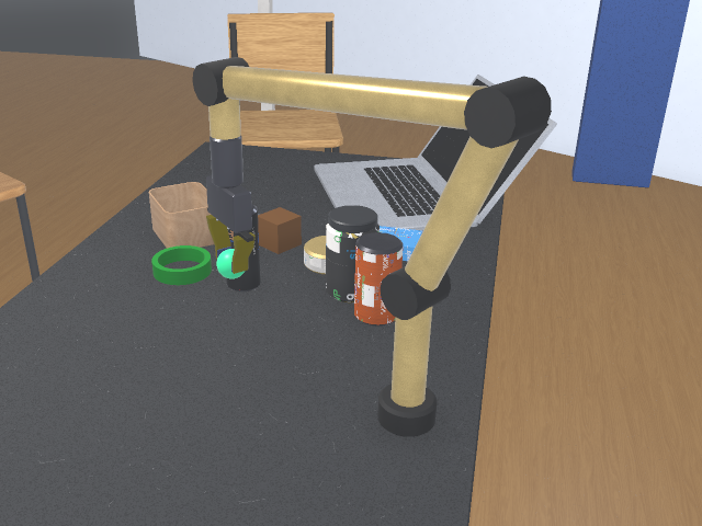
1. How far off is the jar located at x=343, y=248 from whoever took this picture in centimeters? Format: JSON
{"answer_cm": 110.2}
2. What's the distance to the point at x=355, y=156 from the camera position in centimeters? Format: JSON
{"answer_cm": 174.4}
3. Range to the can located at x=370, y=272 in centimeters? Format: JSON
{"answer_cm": 105.0}
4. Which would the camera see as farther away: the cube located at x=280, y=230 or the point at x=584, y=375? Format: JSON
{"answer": "point at x=584, y=375"}
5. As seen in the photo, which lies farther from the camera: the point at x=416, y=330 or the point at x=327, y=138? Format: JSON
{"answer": "point at x=327, y=138"}
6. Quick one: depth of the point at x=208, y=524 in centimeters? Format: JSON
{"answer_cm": 75.2}
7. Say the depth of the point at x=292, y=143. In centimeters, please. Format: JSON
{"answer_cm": 278.4}
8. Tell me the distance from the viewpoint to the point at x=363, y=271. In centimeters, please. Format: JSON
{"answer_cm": 105.5}
